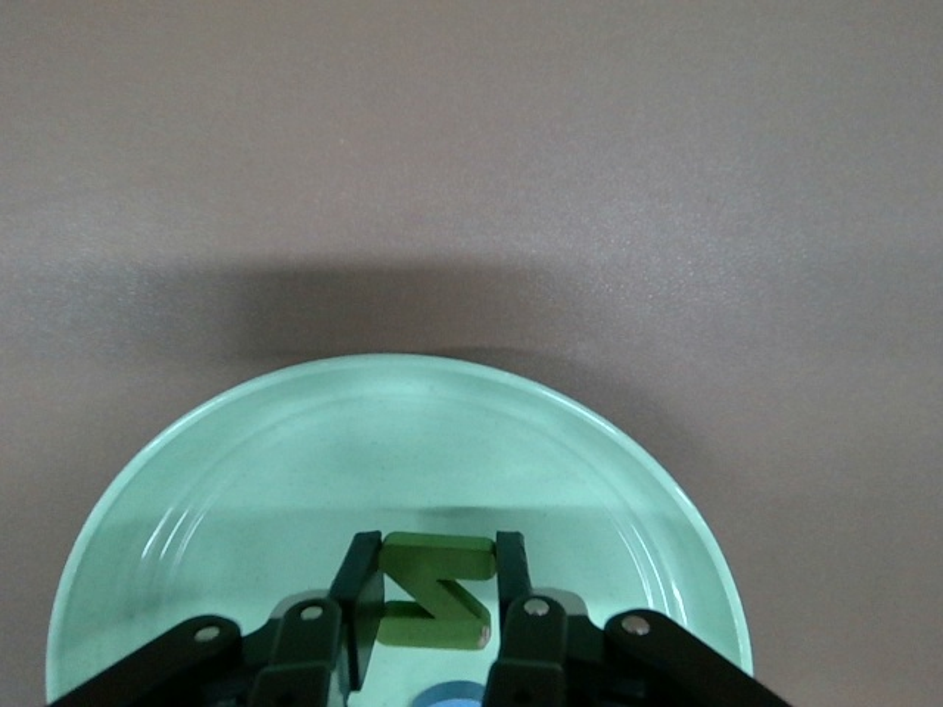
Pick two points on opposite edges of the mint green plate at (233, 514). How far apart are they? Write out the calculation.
Actual size ≈ 16.5 cm
Edges: (81, 532), (693, 507)
Apparent size = √((693 - 81)² + (532 - 507)²) = 613 px
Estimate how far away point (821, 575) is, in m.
0.176
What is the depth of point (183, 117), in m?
0.167
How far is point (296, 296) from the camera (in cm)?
17.2
